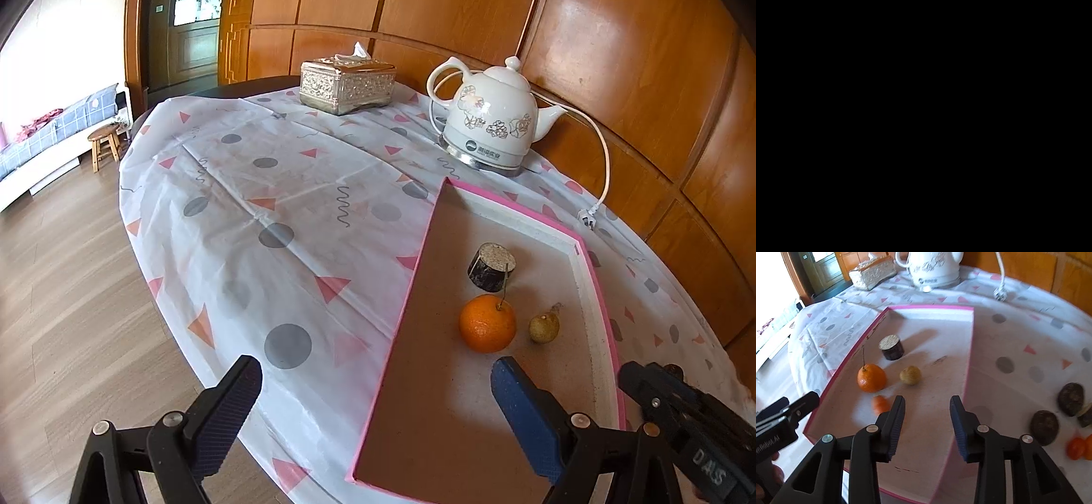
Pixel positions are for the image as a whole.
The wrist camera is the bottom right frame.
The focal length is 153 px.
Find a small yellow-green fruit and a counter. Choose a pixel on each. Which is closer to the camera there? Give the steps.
Small yellow-green fruit: pixel (910, 375), depth: about 19.3 cm
Counter: pixel (1017, 324), depth: about 25.6 cm
Compare the depths: 19.3 < 25.6
Closer to the camera: small yellow-green fruit
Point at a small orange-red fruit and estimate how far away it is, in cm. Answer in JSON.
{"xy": [881, 404], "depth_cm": 17.6}
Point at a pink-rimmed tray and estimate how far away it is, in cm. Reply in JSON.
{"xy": [930, 308], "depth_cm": 29.2}
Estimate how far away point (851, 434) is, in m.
0.167
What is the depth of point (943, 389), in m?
0.195
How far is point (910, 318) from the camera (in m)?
0.316
